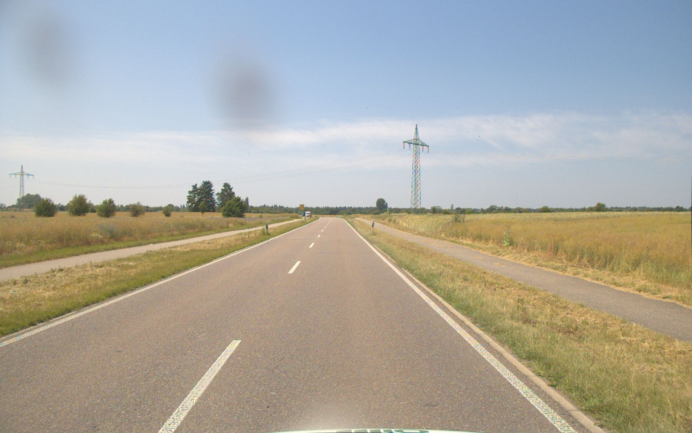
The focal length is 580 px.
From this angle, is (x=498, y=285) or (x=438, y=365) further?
(x=498, y=285)

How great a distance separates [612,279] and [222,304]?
11.4m

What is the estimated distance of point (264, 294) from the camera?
11021 mm

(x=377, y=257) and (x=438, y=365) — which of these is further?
(x=377, y=257)

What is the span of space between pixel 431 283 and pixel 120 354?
7816 millimetres

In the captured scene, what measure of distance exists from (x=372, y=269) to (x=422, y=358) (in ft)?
32.8

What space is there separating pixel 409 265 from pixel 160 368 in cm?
1199

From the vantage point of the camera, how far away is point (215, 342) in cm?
684

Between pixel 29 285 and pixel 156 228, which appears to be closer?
pixel 29 285

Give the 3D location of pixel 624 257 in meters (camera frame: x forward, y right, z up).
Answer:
(18.60, 8.71, -1.37)

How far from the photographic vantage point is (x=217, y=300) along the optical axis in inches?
404

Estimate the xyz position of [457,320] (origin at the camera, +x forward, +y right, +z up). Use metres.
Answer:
(8.50, 1.54, -1.50)

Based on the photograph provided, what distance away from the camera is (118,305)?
9.88m

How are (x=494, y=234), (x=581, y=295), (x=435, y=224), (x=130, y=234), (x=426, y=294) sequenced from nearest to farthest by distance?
(x=426, y=294), (x=581, y=295), (x=494, y=234), (x=130, y=234), (x=435, y=224)

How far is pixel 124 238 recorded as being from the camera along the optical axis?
112 ft

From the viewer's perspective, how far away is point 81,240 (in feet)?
94.4

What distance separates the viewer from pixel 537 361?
20.4 ft

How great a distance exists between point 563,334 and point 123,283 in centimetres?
926

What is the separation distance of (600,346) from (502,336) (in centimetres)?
115

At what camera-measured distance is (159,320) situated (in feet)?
27.4

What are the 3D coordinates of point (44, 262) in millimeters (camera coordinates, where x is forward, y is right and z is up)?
(21670, -11451, -1742)

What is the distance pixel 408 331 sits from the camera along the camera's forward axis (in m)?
7.66

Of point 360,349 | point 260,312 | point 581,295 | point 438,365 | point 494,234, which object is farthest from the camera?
point 494,234
